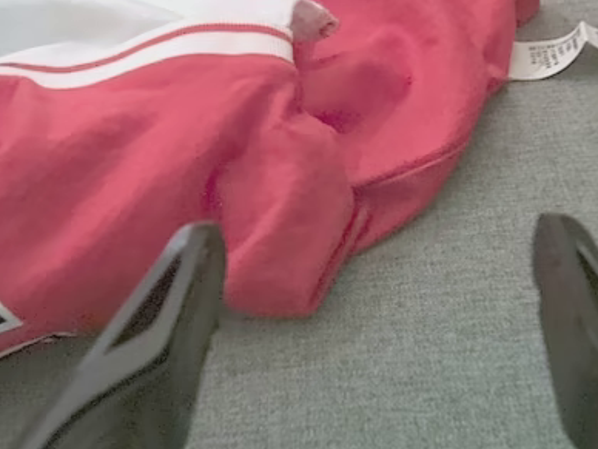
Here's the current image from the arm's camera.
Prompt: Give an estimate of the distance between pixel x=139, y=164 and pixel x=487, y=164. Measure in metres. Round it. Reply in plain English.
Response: A straight line from pixel x=139, y=164 to pixel x=487, y=164 would be 0.10 metres long.

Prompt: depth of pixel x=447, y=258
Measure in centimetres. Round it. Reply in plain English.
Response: The distance from the camera to pixel x=447, y=258 is 21 centimetres.

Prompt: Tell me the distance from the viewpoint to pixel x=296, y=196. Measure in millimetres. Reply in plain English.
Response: The z-distance from the camera to pixel x=296, y=196 is 196 millimetres.

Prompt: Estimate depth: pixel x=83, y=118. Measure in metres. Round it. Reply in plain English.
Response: From the viewpoint of this photo, pixel x=83, y=118 is 0.20 metres away.

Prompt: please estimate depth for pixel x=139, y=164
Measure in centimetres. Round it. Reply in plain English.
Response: Measured from the camera, pixel x=139, y=164 is 20 centimetres away.

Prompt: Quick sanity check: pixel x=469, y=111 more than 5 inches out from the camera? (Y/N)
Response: Y

